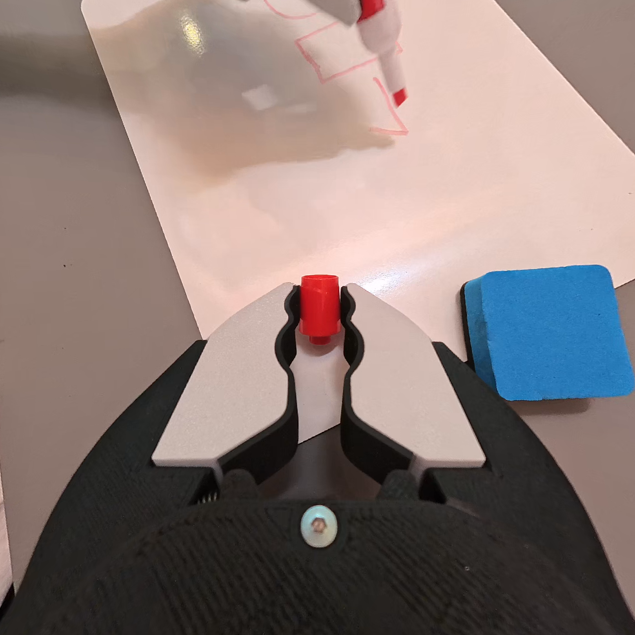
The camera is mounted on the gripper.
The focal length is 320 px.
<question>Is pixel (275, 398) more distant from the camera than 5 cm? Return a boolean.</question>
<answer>True</answer>
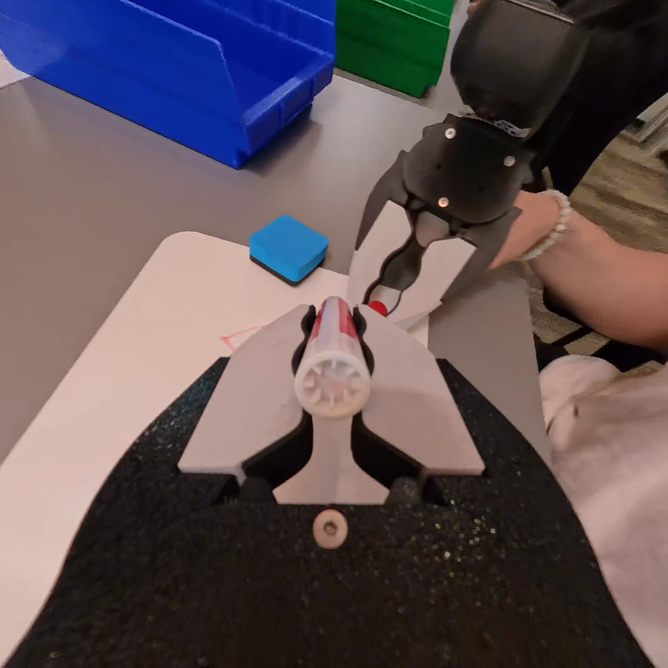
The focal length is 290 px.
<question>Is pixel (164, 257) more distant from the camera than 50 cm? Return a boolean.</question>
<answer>False</answer>
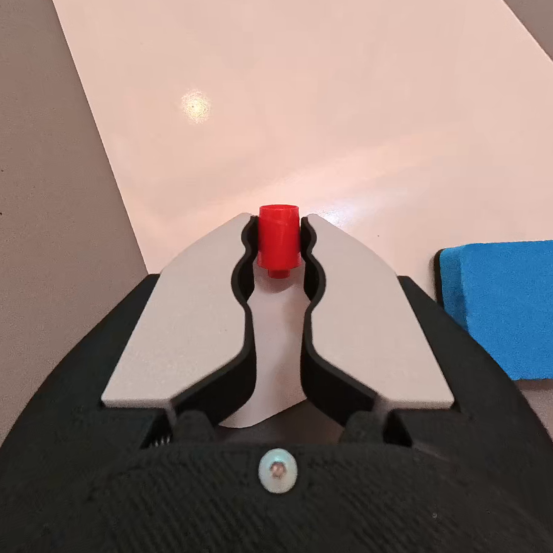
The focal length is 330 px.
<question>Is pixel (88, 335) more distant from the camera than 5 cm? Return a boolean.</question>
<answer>True</answer>
